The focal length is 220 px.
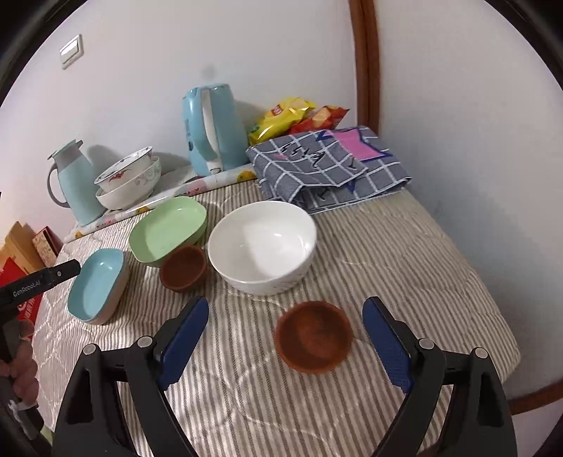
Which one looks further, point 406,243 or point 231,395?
point 406,243

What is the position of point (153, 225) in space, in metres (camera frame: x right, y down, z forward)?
(-0.254, -0.027, 0.361)

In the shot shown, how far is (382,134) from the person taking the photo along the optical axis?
547 millimetres

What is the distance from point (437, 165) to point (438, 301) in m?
0.331

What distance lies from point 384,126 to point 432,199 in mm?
262

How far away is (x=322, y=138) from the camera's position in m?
0.384

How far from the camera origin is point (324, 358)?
17.7 cm

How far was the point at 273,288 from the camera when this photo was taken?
21.4 centimetres

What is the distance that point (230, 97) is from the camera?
0.380 metres

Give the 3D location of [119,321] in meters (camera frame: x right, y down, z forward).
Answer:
(-0.245, 0.121, 0.233)

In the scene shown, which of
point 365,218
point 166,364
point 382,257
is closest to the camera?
point 166,364

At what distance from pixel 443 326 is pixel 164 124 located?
713 millimetres

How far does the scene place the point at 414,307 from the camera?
0.700 ft

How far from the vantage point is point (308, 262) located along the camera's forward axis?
0.719 feet

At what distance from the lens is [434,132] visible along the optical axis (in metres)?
0.350

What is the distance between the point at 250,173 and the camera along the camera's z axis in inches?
16.42

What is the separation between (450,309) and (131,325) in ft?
1.379

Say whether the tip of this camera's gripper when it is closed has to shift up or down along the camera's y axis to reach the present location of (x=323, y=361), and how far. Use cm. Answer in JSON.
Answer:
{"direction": "down", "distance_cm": 7.5}

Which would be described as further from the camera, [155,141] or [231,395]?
[155,141]

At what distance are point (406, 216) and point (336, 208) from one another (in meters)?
0.122

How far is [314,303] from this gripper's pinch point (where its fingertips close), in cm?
8.4

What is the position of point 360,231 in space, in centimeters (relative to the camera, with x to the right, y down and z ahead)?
(11.0, -1.1, 30.6)

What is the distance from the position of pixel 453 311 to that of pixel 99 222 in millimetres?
708

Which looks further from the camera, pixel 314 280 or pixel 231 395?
pixel 314 280

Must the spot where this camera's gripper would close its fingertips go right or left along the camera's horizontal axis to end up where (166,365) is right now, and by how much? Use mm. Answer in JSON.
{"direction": "left", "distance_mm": 45}

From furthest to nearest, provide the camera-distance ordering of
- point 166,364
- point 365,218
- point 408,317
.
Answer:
point 365,218
point 408,317
point 166,364

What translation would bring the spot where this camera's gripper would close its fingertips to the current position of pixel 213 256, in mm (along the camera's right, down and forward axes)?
(-81, -18, 98)
